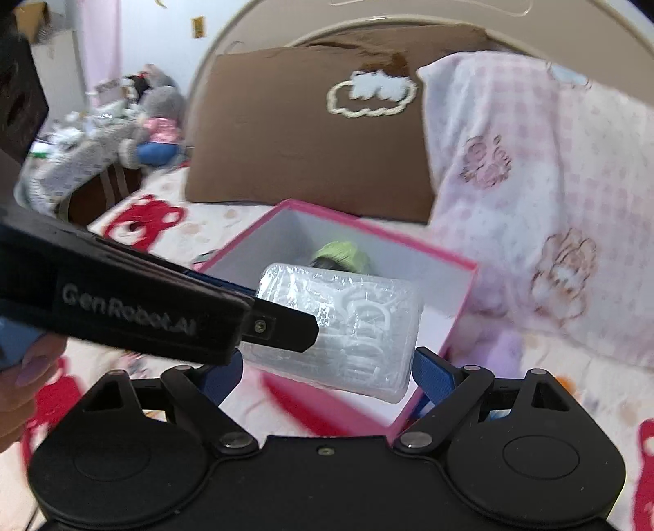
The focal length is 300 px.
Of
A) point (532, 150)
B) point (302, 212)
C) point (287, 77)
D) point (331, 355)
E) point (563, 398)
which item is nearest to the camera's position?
point (563, 398)

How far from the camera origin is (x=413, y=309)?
13.6 cm

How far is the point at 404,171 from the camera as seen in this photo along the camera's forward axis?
1.416ft

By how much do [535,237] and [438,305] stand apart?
0.155 meters

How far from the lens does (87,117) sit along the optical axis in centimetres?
84.5

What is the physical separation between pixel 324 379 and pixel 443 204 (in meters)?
0.333

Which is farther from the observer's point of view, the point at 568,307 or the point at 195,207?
the point at 195,207

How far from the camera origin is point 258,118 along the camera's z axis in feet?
1.675

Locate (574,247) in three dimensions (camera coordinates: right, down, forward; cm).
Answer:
(31.2, -4.5, 28.6)

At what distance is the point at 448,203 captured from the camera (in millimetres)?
374

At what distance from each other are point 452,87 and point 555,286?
0.950 ft

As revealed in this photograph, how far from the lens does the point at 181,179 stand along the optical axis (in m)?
0.709

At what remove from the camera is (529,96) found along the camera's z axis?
0.853ft

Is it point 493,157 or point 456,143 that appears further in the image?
point 456,143

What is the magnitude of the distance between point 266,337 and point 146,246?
22.04 inches

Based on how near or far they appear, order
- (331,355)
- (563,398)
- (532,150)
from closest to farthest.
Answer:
(563,398), (331,355), (532,150)

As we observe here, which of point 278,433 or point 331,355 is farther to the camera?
point 278,433

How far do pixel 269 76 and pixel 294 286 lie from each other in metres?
0.539

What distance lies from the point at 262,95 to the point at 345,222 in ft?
1.119

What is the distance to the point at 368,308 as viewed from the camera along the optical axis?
14.0 centimetres

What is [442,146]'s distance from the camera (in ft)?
1.197

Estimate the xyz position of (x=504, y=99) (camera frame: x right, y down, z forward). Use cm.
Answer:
(22.0, -22.7, 27.7)

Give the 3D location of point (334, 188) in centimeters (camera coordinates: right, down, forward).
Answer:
(1.6, -16.0, 49.9)
